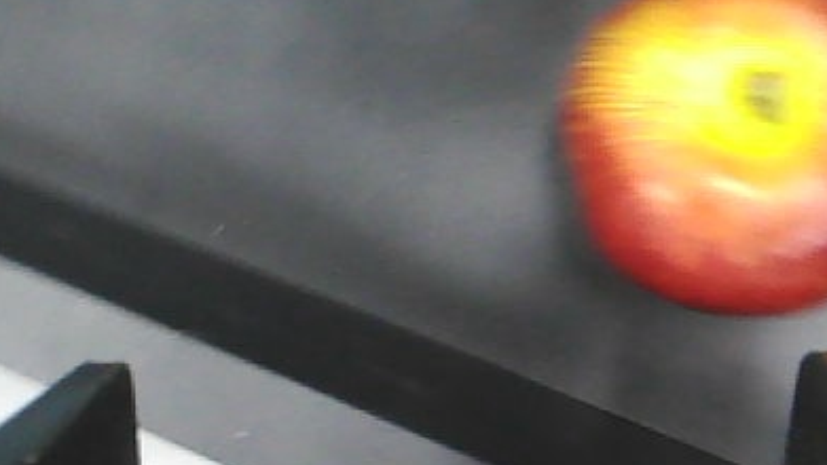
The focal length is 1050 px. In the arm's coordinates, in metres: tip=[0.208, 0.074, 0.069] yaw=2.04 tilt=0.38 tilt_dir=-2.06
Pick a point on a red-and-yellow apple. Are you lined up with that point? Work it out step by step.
Red-and-yellow apple: at (754, 129)
Going straight down, the gripper lands at: (582, 262)
Offset right in the picture ≈ 0.036 m
Offset up in the picture ≈ 0.034 m
Picture right, in the arm's axes = (cos(yaw), sin(yaw)) = (cos(2.04), sin(2.04)) = (-0.452, 0.892)
Picture up, in the arm's axes = (-sin(yaw), cos(yaw)) = (-0.892, -0.452)
Move = offset right * picture right + offset up * picture up = 0.036 * (-0.452, 0.892) + 0.034 * (-0.892, -0.452) = (-0.047, 0.017) m
New position = tip + move = (0.208, 0.074) + (-0.047, 0.017) = (0.161, 0.091) m
Distance to move = sqrt((-0.047)^2 + 0.017^2) = 0.050 m
Lined up (within 0.02 m)? 0.050 >= 0.02, so no
